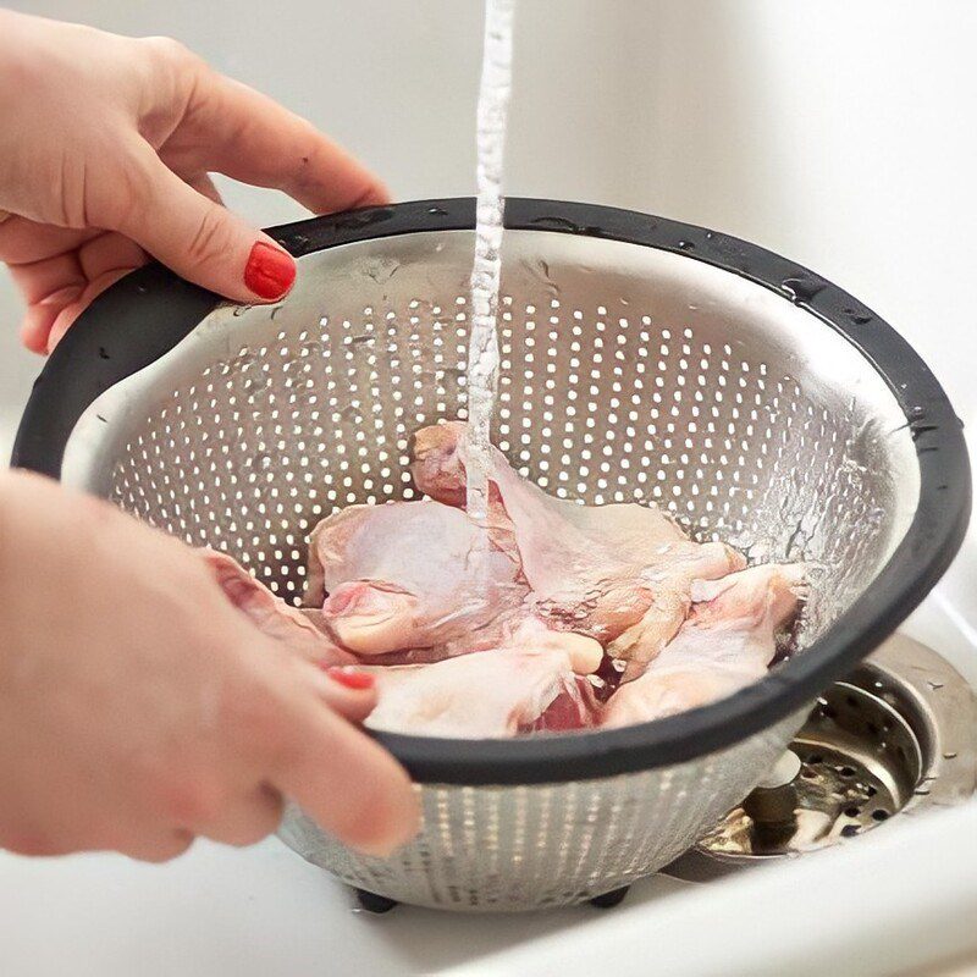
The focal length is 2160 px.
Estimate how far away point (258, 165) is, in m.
0.66
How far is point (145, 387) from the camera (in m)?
0.60
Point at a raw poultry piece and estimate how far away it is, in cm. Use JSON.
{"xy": [583, 551], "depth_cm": 65.1}
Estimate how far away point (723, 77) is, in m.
0.80
